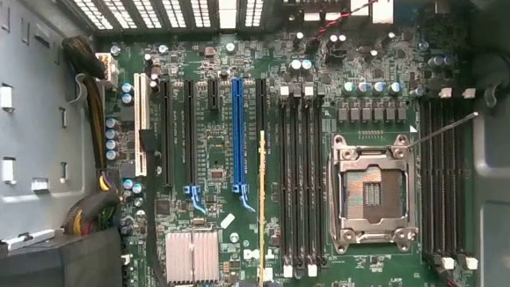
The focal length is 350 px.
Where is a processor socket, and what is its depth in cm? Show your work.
Location: (371, 190)
Edges: (371, 146), (373, 242)
Span in the image = sqrt((373 - 371)**2 + (242 - 146)**2) = 96 px
Real span ~ 8.3 cm
Distance = focal length * real span / span in the image = 350 * 8.3 / 96 = 30.3 cm
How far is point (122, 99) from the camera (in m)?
0.294
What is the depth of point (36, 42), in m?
0.209
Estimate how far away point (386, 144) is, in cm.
30.3
